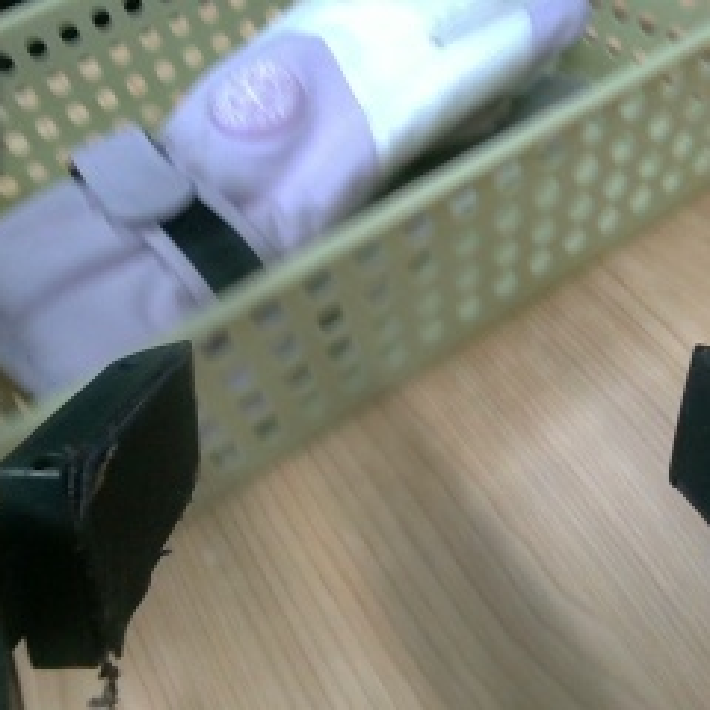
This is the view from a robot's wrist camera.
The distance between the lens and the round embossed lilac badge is 20.5 cm.
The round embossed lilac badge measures 2.9 cm across.
